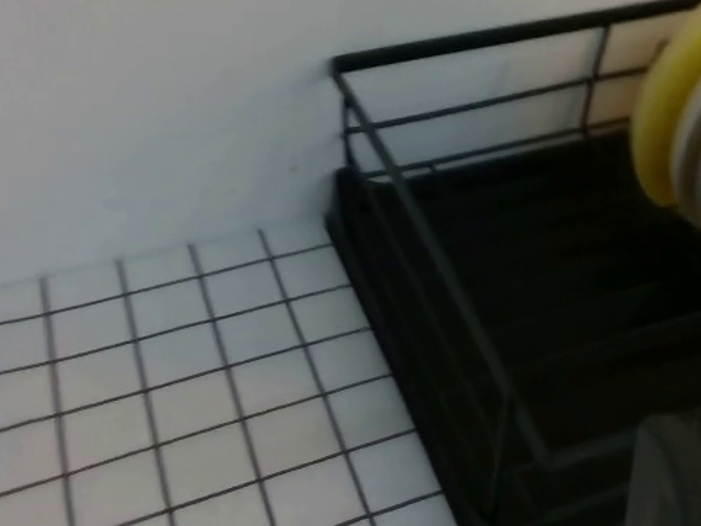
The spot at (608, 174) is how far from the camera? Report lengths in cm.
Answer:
66.2 cm
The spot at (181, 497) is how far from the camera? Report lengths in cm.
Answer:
47.0 cm
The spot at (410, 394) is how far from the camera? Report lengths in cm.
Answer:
51.4 cm
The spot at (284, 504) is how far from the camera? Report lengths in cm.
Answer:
47.0 cm
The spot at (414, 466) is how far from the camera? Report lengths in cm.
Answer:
49.0 cm
